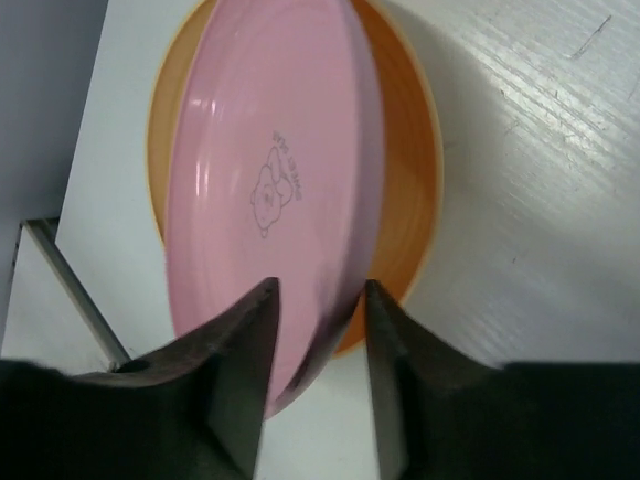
What depth would a depth sensor at the camera report for the point at column 21, row 61, in millimeters? Answer in JSON. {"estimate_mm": 349}
Which one's further back, the point at column 487, row 299 or the point at column 114, row 265? Answer in JSON. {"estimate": "point at column 114, row 265"}
Depth estimate for the point at column 264, row 203, please. Use millimeters. Answer in JSON. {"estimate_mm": 206}
